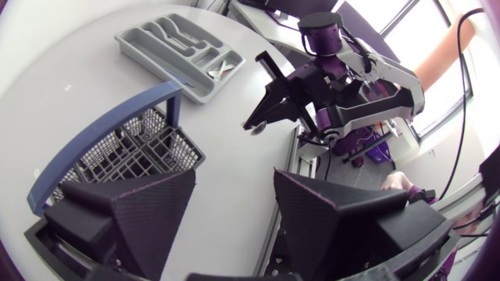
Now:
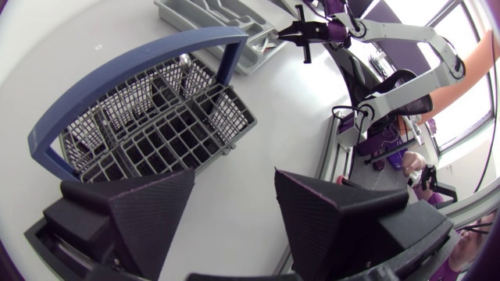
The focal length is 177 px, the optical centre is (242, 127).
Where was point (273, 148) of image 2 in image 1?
[234, 171]
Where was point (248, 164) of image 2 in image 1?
[211, 189]
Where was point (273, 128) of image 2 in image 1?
[232, 152]
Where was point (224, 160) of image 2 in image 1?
hidden
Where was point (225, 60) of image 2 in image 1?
[169, 108]
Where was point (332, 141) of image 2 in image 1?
[293, 157]
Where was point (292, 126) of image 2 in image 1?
[252, 146]
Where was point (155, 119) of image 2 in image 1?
[118, 167]
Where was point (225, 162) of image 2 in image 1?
hidden
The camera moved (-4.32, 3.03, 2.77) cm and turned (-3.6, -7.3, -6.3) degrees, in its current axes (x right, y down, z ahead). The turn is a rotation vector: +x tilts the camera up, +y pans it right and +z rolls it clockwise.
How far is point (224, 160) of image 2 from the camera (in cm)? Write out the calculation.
In image 1: hidden, so can't triangulate
Depth by eye ≈ 31.4 cm
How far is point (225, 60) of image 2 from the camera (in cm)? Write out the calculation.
In image 1: (169, 108)
Lens distortion: too large to triangulate
Depth by eye ≈ 19.5 cm
